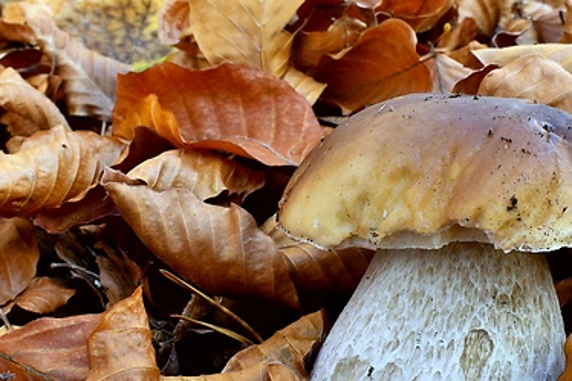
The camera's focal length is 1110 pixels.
As for the mushroom near (456, 257) and the orange leaf near (219, 112), the farther away is the orange leaf.
The camera sees the white mushroom stem near (447, 345) at a depth of 29.4 cm.
The camera sees the mushroom cap near (465, 179) at a depth of 26.5 cm.
